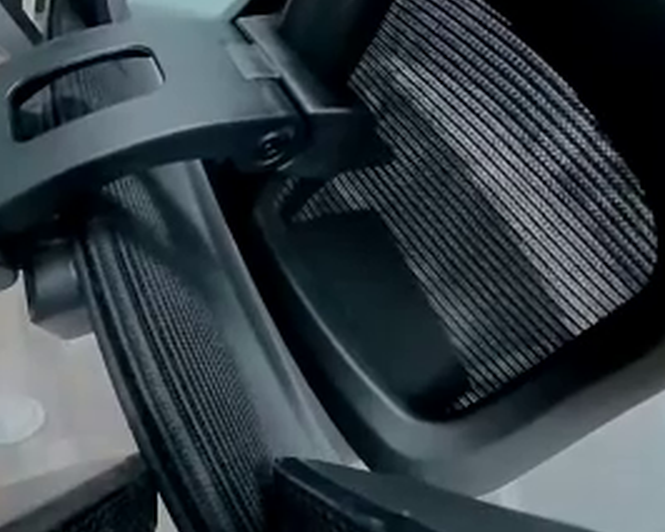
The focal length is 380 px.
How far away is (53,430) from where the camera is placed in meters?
0.633

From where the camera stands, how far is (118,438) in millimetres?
725

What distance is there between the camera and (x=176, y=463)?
88 millimetres

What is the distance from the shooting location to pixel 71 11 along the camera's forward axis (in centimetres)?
14.3

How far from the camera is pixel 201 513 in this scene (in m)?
0.085
